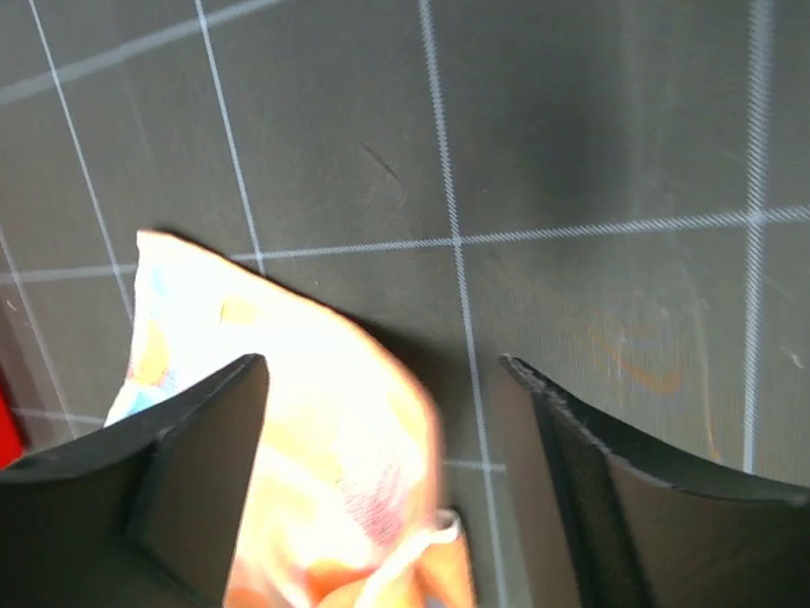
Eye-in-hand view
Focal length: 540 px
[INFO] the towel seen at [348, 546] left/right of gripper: left
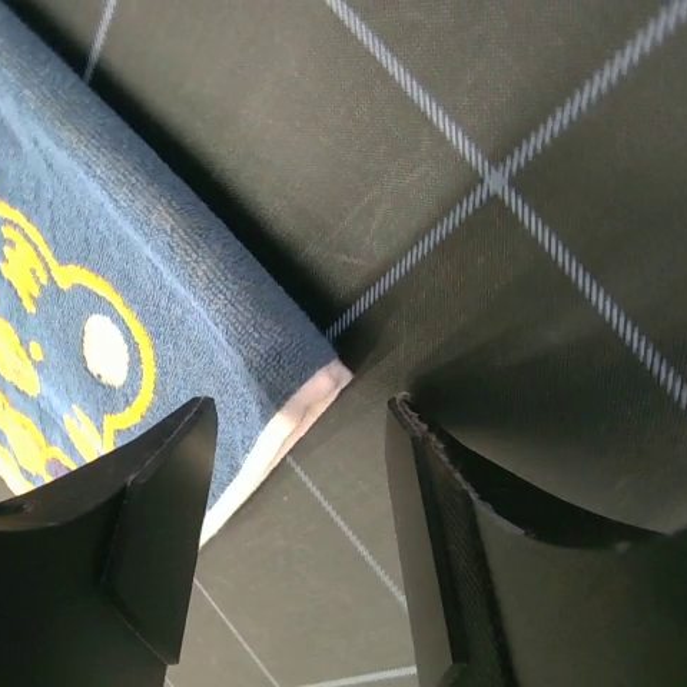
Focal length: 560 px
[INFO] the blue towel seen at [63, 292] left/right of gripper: left
